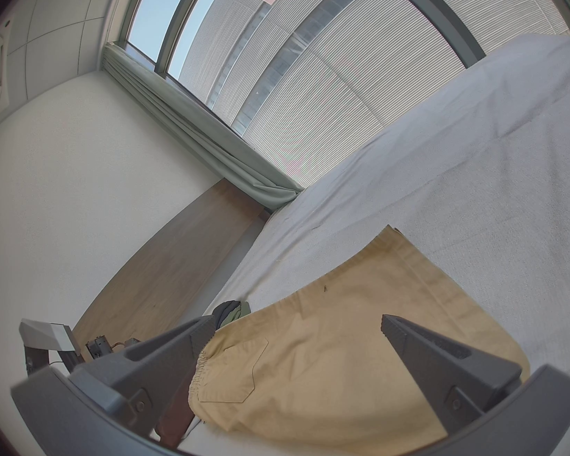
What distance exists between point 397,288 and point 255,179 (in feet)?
3.807

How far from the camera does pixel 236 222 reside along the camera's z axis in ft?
4.023

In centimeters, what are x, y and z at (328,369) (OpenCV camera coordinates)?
(4.3, 14.6, 15.3)

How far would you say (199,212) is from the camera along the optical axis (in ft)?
3.624

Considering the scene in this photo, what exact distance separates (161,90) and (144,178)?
26.57 inches

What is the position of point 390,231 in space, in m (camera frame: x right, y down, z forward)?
(0.139, 0.005, 0.213)

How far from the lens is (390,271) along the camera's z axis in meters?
0.193

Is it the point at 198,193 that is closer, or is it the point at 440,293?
the point at 440,293

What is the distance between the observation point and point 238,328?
32.8 cm

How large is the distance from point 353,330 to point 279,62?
125.9 centimetres

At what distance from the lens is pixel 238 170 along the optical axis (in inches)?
46.81

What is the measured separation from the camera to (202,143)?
1.134 metres

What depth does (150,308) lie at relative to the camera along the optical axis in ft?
2.368

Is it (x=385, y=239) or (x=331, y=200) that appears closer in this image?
(x=385, y=239)

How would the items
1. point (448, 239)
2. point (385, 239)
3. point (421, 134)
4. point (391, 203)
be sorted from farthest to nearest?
point (421, 134) > point (391, 203) > point (385, 239) > point (448, 239)

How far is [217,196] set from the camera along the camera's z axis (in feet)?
4.026

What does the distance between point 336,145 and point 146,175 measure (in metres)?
1.256

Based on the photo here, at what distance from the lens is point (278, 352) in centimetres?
22.3

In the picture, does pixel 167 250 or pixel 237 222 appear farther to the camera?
pixel 237 222

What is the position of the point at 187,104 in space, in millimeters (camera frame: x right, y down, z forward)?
(-693, -853, 1021)

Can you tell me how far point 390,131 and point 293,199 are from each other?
0.722 meters

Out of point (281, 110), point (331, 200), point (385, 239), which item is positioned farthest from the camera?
point (281, 110)

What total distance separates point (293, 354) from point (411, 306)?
159mm
